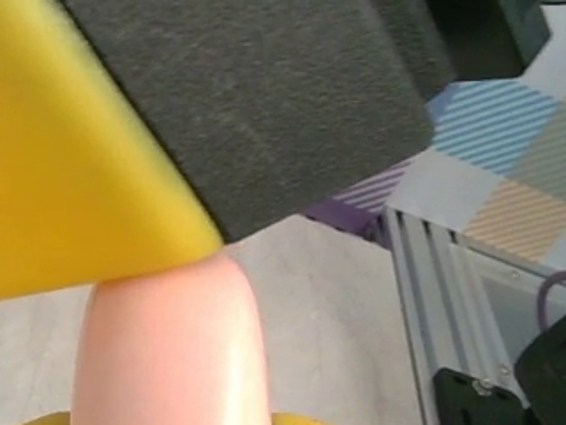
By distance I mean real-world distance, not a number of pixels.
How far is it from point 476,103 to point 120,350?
2.090 feet

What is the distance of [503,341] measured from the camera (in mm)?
625

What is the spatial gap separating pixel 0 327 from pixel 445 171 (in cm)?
46.0

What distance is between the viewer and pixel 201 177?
0.07 metres

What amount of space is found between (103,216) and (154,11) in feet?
0.06

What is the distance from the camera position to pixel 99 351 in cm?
6.9

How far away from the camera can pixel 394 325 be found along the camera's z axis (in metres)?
0.57

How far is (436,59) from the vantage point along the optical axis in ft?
0.31

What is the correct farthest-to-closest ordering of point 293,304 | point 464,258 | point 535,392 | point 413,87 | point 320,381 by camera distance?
point 464,258, point 293,304, point 320,381, point 535,392, point 413,87

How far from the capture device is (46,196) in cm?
6.3

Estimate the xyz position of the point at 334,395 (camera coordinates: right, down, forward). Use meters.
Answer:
(0.033, 0.124, 0.481)

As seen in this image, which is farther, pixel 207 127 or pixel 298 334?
pixel 298 334

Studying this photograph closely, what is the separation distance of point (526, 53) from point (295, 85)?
4.1cm

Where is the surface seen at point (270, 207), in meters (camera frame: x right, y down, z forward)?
(-0.001, -0.001, 0.073)

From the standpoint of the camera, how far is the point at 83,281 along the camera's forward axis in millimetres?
69

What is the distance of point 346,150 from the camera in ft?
0.26

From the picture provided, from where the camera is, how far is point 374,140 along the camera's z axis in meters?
0.08

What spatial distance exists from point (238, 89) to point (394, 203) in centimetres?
66.7

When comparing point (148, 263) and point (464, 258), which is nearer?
point (148, 263)

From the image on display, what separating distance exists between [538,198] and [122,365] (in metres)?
0.70

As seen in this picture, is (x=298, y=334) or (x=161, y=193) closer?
(x=161, y=193)

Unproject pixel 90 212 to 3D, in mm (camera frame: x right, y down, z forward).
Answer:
(-18, 0, 64)

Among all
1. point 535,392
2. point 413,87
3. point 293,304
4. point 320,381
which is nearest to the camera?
point 413,87
